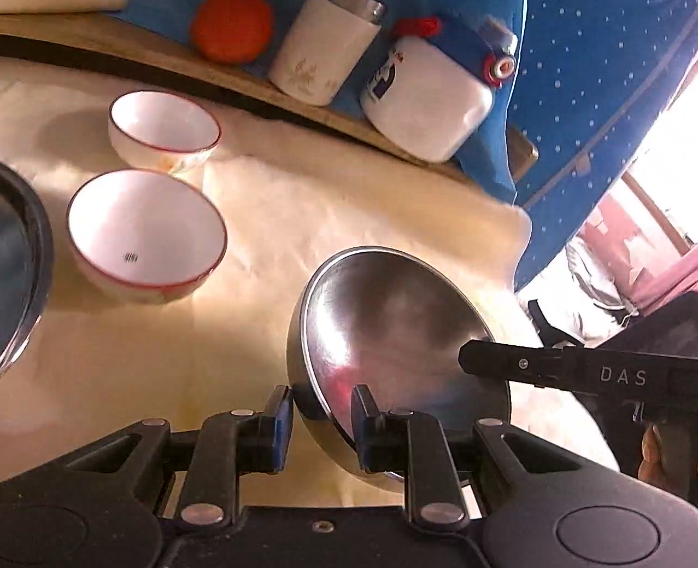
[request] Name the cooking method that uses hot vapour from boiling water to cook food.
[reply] Steaming
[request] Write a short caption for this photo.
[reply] Gripper at a shiny metal bowl
[request] Tell which is farther away: the blue lid at (465,46) or the point at (154,52). Use a full sentence.
[reply] Ranking the blue lid at (465,46) and the point at (154,52) by depth, the farther comes out as the blue lid.
[request] How far do you reckon the point at (395,337) is from the point at (391,61) in centimeters? Use a full sentence.
[reply] distance from the point at (395,337) to the point at (391,61) is roughly 26.1 cm
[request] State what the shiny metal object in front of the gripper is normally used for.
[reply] Holding or mixing food
[request] camera to the red-orange fruit at (232,25) distance pls
I need it in centimeters. Use a full sentence.
[reply] The camera depth at the red-orange fruit at (232,25) is 26.9 cm.
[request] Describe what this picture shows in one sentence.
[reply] A black gripper reaches toward a tilted, shiny metal bowl on a cream-coloured covered surface, with two red-rimmed white bowls nearby and a few items on a ledge behind.
